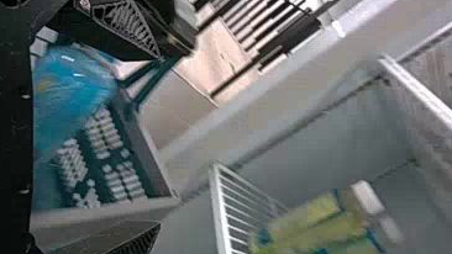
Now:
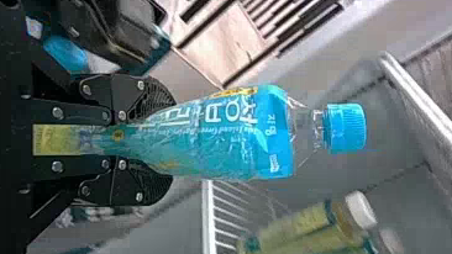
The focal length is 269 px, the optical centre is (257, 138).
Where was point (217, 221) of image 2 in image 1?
[229, 217]
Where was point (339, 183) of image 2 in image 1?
[335, 181]
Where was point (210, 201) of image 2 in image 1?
[220, 199]
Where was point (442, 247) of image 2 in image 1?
[434, 236]
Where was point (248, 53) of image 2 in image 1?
[232, 65]
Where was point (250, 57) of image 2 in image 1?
[234, 69]
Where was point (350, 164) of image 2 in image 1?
[346, 162]
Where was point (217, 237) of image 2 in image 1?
[231, 232]
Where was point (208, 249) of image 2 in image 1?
[223, 244]
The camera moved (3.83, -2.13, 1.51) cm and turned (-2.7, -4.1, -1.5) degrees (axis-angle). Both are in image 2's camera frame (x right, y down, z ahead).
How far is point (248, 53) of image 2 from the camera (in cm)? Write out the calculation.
Same point in image 1: (232, 65)
Lens distortion: small
Without the rotation = (232, 65) rotated by (2.7, 4.1, 1.5) degrees = (253, 51)
Parallax in x = 253 - 248 = 5 px, too small to triangulate
Estimated depth ≈ 211.1 cm
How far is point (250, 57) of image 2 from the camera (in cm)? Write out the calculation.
Same point in image 1: (234, 69)
Lens distortion: small
Without the rotation = (234, 69) rotated by (2.7, 4.1, 1.5) degrees = (255, 55)
Parallax in x = 255 - 250 = 5 px, too small to triangulate
Estimated depth ≈ 207.9 cm
